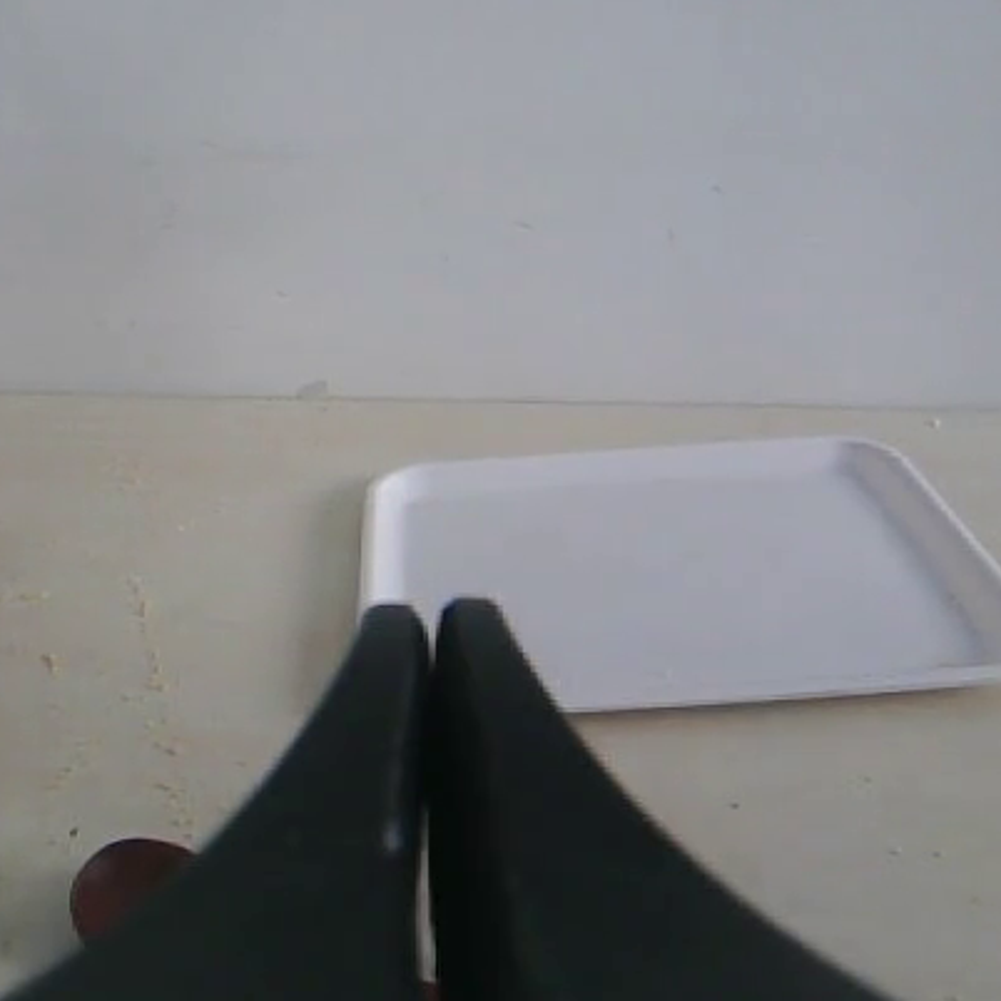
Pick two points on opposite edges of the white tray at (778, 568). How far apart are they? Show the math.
True size ≈ 26.4 cm
Edge pixels: (361, 597), (990, 555)
Apparent size = √((990 - 361)² + (597 - 555)²) = 630 px
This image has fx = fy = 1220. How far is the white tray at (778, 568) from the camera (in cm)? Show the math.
Depth = focal length · true size / apparent size = 1220 · 26.4 / 630 = 51.1 cm
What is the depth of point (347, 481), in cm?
63.5
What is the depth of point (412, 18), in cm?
63.3
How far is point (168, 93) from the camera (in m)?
0.674
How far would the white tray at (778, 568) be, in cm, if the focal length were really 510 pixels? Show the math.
Depth = focal length · true size / apparent size = 510 · 26.4 / 630 = 21.4 cm
